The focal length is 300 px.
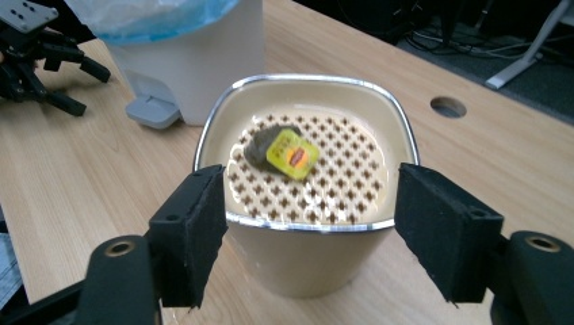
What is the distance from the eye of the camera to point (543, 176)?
1.104 ft

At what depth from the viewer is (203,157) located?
0.643ft

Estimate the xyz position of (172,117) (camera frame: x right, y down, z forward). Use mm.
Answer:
(-143, -57, 368)

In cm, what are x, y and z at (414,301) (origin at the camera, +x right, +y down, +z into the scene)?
(11.0, 11.9, 25.0)

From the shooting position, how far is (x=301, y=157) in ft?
0.687

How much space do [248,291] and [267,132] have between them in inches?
5.56

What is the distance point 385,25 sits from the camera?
169.0 cm

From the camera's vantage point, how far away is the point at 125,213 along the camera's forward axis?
1.018ft

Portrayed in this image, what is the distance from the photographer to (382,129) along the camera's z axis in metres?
0.228

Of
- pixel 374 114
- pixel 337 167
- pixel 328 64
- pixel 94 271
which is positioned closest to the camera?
pixel 94 271

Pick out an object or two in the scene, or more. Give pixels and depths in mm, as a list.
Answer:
- yellow tag (284, 149): 210 mm

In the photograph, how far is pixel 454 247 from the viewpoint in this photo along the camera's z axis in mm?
70

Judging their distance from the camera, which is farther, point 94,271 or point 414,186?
point 414,186

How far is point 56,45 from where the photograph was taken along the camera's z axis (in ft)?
1.345

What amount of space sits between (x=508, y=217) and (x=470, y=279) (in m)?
0.299

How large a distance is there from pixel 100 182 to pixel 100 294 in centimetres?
33.8

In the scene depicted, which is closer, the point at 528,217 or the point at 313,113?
the point at 313,113

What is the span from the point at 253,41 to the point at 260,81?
0.153 meters
